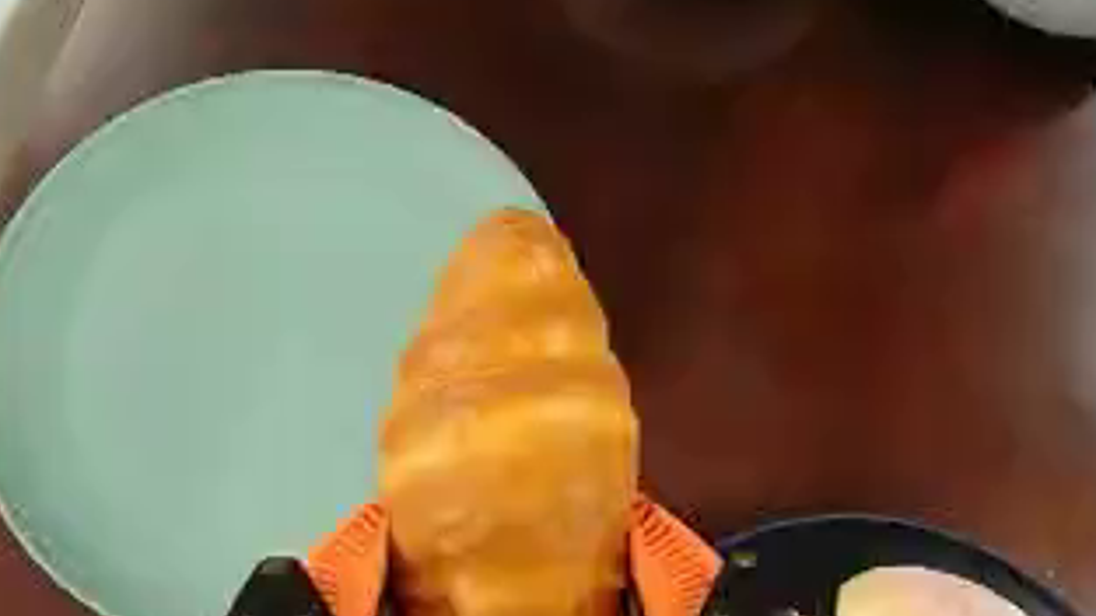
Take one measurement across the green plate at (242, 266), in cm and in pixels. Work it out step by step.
Real span ≈ 25.4 cm
Opposite edges: (62, 582), (351, 78)
Apparent span = √((351 − 62)² + (582 − 78)²) = 581 px
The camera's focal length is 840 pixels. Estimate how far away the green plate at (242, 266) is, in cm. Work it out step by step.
Distance from the camera = focal length × real span / apparent span = 840 × 25.4 / 581 = 36.7 cm
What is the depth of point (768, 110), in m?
0.414
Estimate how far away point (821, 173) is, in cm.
40.7
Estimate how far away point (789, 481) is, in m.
0.370
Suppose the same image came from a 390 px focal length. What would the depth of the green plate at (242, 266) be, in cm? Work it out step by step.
Distance from the camera = focal length × real span / apparent span = 390 × 25.4 / 581 = 17.0 cm
